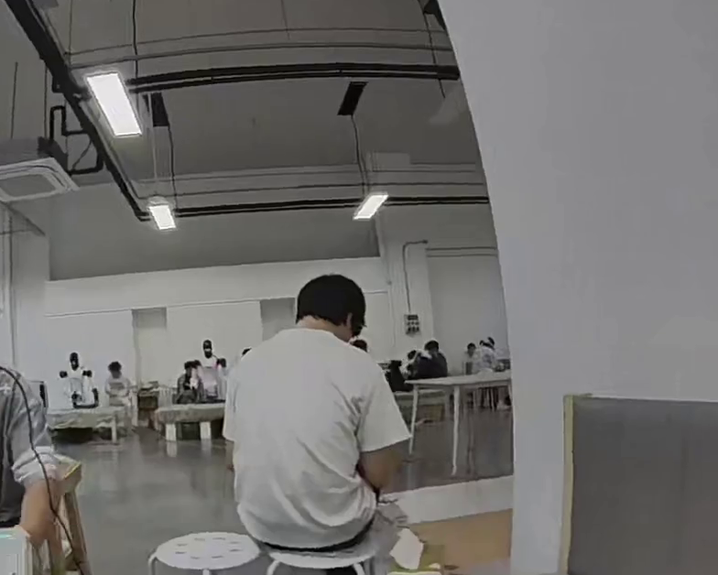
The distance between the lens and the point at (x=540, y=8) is 123.7 cm.
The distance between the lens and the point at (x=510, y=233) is 155.9 cm.
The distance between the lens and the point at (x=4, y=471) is 93.7 cm.
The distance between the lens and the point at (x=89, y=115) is 460.2 cm.
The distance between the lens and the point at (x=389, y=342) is 932.8 cm.
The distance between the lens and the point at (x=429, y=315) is 965.9 cm.
